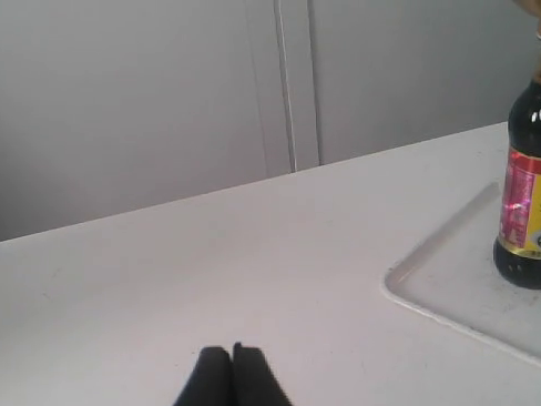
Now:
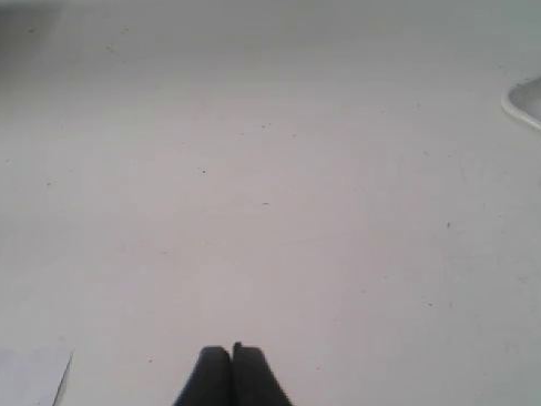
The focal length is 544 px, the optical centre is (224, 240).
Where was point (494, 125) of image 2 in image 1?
[379, 312]
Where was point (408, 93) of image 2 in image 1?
[306, 292]
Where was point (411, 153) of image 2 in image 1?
[318, 356]
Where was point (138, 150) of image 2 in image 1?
[86, 405]
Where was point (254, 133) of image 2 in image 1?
[185, 363]
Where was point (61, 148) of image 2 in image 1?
out of view
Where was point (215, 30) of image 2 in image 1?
[136, 256]
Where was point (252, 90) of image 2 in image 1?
[177, 315]
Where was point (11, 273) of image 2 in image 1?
out of view
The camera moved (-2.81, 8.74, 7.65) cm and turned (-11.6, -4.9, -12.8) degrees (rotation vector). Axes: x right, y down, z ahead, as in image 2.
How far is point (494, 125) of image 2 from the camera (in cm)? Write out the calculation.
Same point in image 1: (379, 312)
Lens distortion: small
Without the rotation = (379, 312) rotated by (11.6, 4.9, 12.8) degrees = (420, 241)
Shift in y = 241 - 125 = 116 px
Pixels from centre = 241 - 240 = 1 px
Depth = (focal length · move down - pixels from centre · move ahead) / shift = (544 · 8.74 - 1 · 7.65) / 116 = (4754.56 - 7.65) / 116 = 4746.91 / 116 = 40.9 cm
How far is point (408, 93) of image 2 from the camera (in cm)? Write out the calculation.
Same point in image 1: (306, 292)
Lens distortion: small
Without the rotation = (306, 292) rotated by (11.6, 4.9, 12.8) degrees = (352, 205)
Shift in y = 205 - 93 = 112 px
Pixels from centre = 205 - 240 = -35 px
Depth = (focal length · move down - pixels from centre · move ahead) / shift = (544 · 8.74 - (-35) · 7.65) / 112 = (4754.56 - (-267.75)) / 112 = 5022.31 / 112 = 44.8 cm
